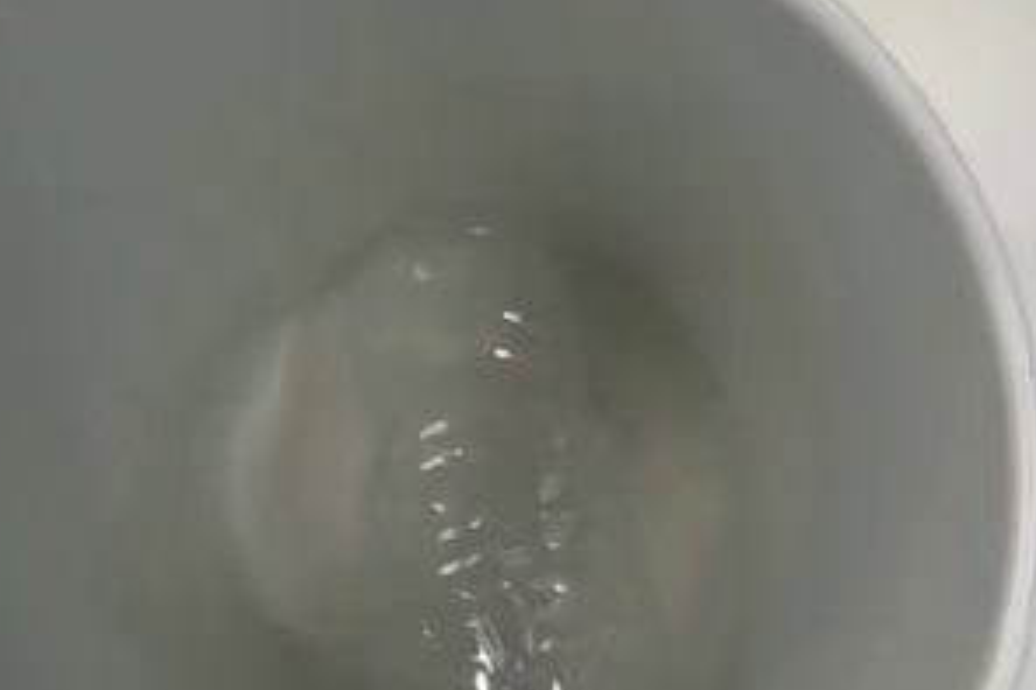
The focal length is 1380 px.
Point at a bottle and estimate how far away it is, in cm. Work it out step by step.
Position in the image: (435, 474)
Endpoints: (279, 623), (627, 526)
Apparent size = √((627 - 279)² + (623 - 526)²) = 361 px
True size ≈ 11.2 cm
Depth = focal length · true size / apparent size = 1380 · 11.2 / 361 = 42.8 cm
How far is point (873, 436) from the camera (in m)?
0.28
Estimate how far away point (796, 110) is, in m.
0.25
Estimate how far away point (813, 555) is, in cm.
33.1
